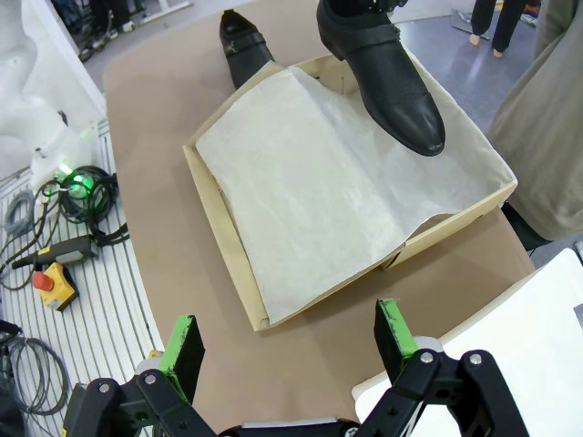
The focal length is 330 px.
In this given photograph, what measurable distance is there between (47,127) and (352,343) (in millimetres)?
753

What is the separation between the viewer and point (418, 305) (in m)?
0.452

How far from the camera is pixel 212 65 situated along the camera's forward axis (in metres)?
0.672

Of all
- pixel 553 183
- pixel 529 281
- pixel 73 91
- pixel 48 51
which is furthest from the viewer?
pixel 73 91

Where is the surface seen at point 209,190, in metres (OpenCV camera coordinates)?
(-0.132, -0.055, 0.514)

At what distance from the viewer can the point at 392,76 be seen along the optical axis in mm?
344

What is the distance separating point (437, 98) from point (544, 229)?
15.60 inches

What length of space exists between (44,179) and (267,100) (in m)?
0.589

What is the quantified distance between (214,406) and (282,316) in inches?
6.61

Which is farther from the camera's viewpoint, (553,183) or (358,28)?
(553,183)

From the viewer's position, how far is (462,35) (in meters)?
2.071

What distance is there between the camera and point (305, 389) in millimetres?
417

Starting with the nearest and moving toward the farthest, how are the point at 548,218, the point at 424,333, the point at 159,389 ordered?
the point at 159,389
the point at 424,333
the point at 548,218

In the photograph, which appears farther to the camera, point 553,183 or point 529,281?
point 553,183

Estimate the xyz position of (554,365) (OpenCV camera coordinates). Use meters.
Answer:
(0.318, 0.170, 0.282)

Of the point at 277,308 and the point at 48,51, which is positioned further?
the point at 48,51

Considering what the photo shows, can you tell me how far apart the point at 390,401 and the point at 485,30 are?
110.51 inches

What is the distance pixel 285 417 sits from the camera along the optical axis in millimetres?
403

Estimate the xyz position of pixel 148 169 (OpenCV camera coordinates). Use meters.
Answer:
(-0.269, -0.104, 0.572)

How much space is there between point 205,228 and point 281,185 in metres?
0.147

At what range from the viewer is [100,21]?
212.3cm

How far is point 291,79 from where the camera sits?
47.0cm

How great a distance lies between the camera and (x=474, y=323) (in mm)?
324
